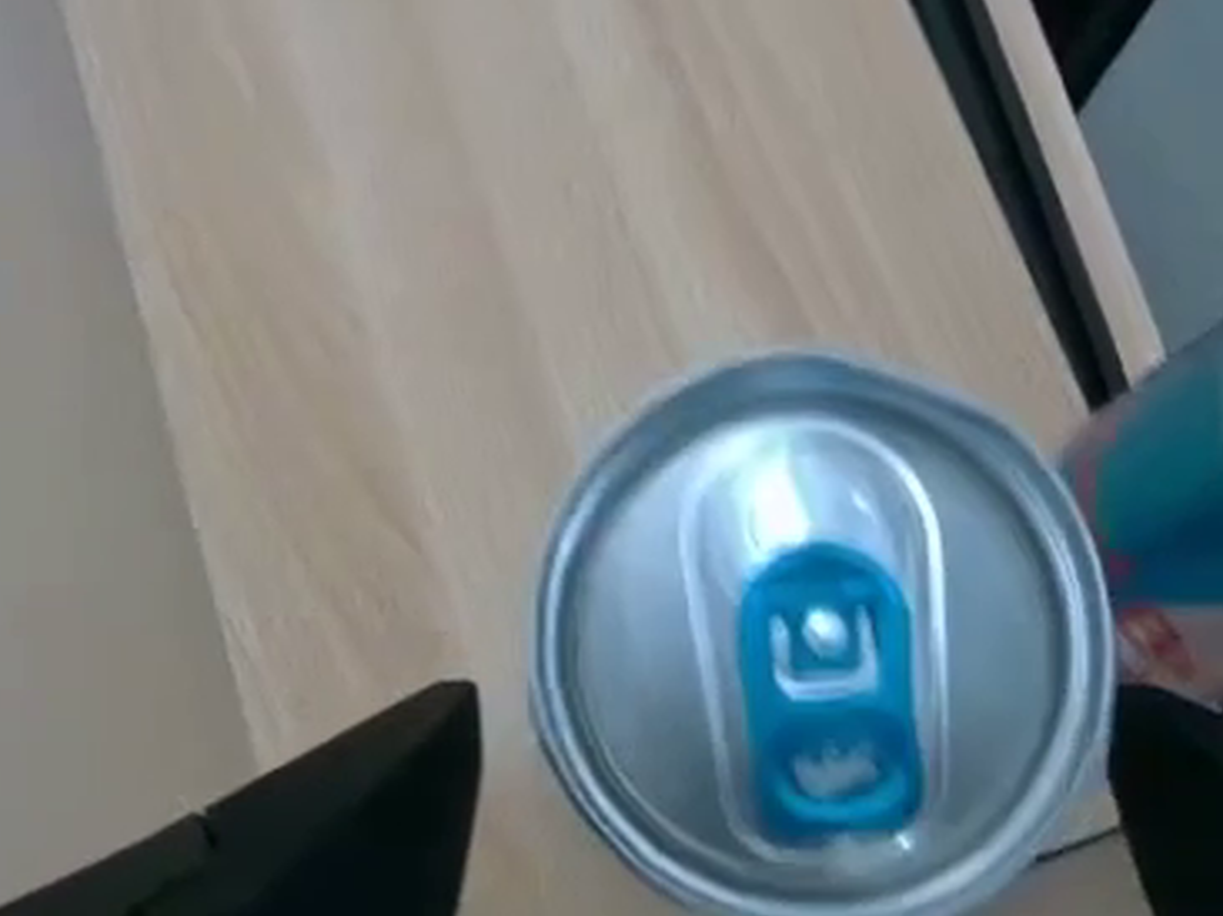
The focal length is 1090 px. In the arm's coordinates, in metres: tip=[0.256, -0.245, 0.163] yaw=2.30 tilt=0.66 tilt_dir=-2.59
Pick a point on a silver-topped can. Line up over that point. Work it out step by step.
Silver-topped can: pixel (827, 630)
Going straight down, the gripper lands at: (811, 729)
Error right in the image ≈ 0.000 m
Error up in the image ≈ 0.008 m
Image right, in the arm's axes = (cos(yaw), sin(yaw)) = (cos(2.30), sin(2.30)) = (-0.666, 0.746)
Image up, in the arm's axes = (-sin(yaw), cos(yaw)) = (-0.746, -0.666)
Move = error right · image right + error up · image up = 0.000 · (-0.666, 0.746) + 0.008 · (-0.746, -0.666) = (-0.006, -0.005) m
Target = tip + move = (0.256, -0.245) + (-0.006, -0.005) = (0.250, -0.250) m
Distance to move = √((-0.006)² + (-0.005)²) = 0.008 m
Already lined up (within 0.02 m)? 0.008 < 0.02, so yes
